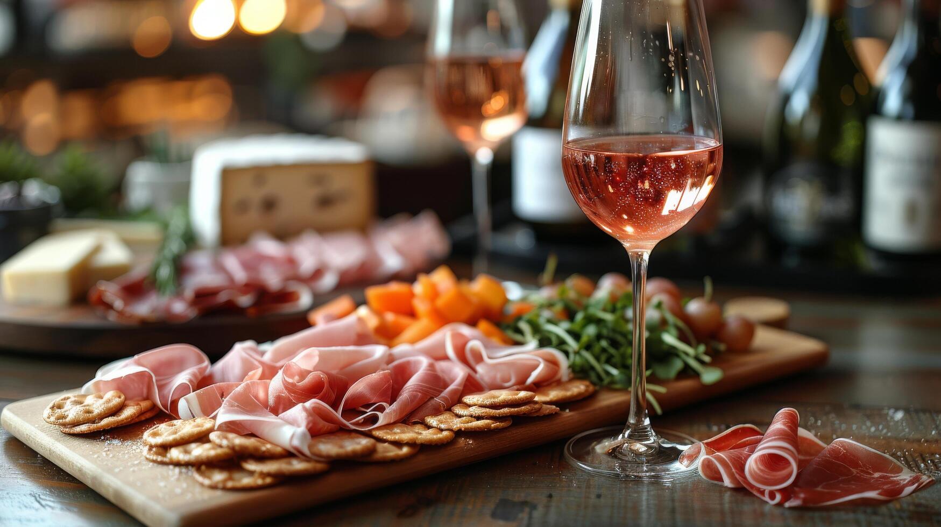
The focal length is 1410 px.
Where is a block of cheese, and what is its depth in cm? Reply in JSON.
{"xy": [280, 186], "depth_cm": 135.5}
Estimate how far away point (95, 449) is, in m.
0.772
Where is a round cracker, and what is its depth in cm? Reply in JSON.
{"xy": [111, 419], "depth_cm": 79.2}
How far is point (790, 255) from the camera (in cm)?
118.9
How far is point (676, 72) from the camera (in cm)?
73.9
